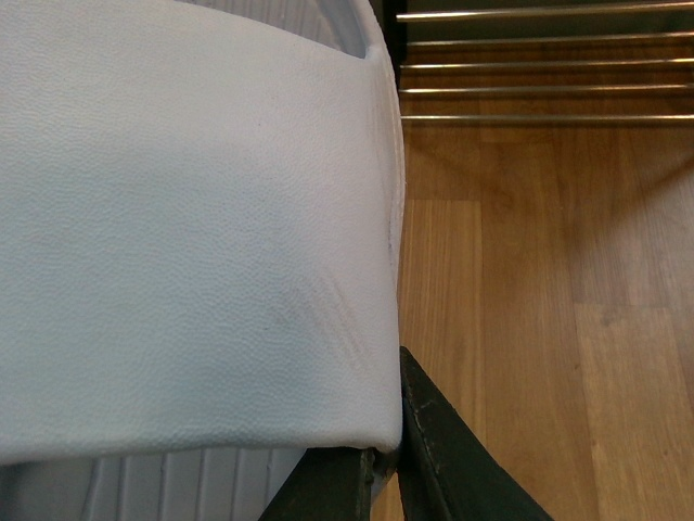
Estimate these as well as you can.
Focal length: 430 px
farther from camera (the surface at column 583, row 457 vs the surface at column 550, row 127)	The surface at column 550, row 127.
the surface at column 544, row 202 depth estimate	52 centimetres.
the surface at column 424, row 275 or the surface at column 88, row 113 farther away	The surface at column 424, row 275.
